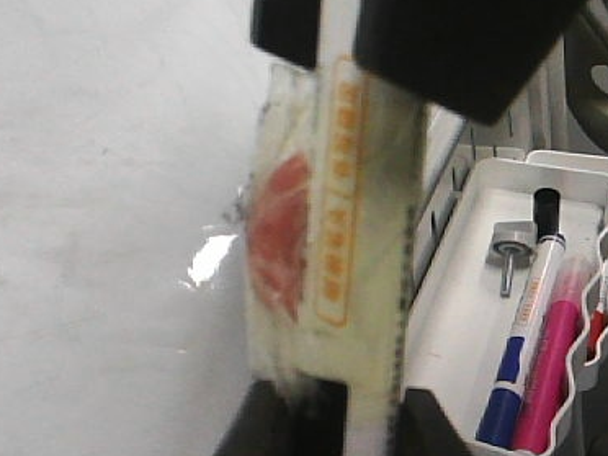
Q: Estimate the real-world distance between the white wavy-edged tray at [468, 347] and the blue pen at [514, 365]. Answer in cm.
A: 3.4
Q: How far off is the white wavy-edged tray at [468, 347] from whoever took this picture (cm)?
A: 43.2
Q: What's the depth of the pink pen at [551, 365] in this frame (cm)?
A: 39.4
Q: How far away from the viewer does the blue pen at [514, 365] sit (cm)?
A: 40.3
Q: camera to the spot at [252, 245] distance pls
Answer in cm.
A: 11.2
